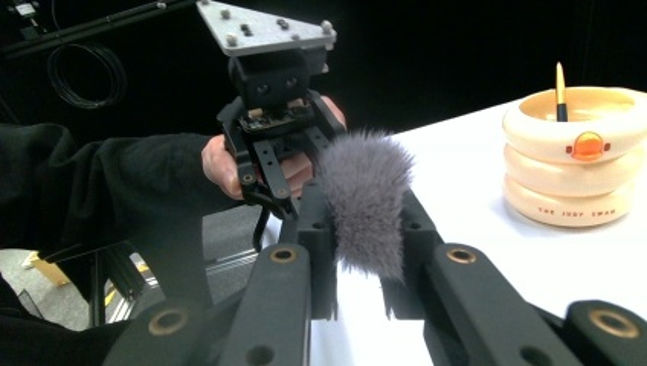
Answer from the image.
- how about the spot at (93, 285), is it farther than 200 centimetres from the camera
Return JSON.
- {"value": false}
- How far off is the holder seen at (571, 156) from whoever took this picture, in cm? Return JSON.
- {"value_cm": 25.0}
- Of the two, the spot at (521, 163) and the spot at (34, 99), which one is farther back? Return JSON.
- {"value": "spot at (34, 99)"}
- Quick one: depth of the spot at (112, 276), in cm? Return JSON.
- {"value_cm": 151.3}
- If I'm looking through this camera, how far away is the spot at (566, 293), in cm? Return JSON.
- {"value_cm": 23.8}
